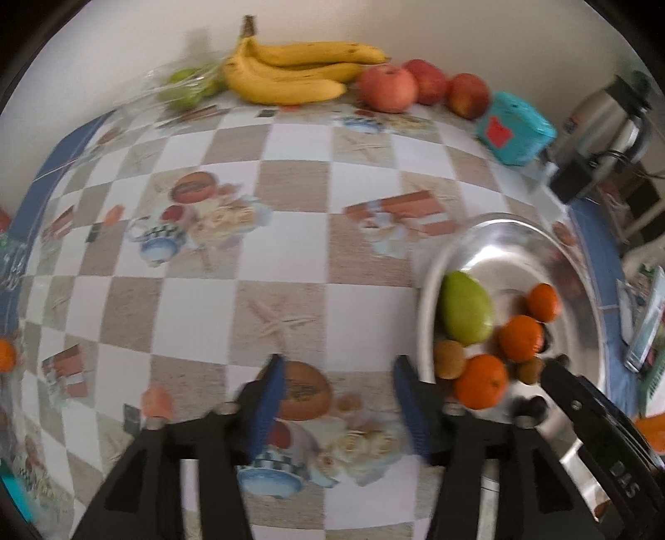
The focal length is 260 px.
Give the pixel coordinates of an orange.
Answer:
(6, 354)

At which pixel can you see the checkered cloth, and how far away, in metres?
[233,232], 0.188 metres

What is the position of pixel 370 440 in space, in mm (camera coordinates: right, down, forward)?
(23, 98, 149)

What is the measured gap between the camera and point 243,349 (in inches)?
6.35

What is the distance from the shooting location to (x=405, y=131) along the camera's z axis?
0.248m

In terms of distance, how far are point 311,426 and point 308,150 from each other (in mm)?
237

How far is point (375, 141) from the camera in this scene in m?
0.235

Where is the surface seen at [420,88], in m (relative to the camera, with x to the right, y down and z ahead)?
(0.114, -0.280, 0.253)

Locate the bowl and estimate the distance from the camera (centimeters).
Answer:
(515, 232), 18.8 centimeters

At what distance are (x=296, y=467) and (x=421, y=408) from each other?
0.110 metres

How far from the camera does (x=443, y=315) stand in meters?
0.162

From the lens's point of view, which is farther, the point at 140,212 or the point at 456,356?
the point at 140,212

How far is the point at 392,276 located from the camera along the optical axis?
188mm

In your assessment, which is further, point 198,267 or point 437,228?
point 437,228

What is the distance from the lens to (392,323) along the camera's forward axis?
0.580 ft

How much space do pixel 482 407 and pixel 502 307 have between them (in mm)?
94

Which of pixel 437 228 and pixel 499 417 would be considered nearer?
pixel 499 417

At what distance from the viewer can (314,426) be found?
14.9 cm

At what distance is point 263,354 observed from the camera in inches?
6.37

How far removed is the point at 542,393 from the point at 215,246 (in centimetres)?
31.4
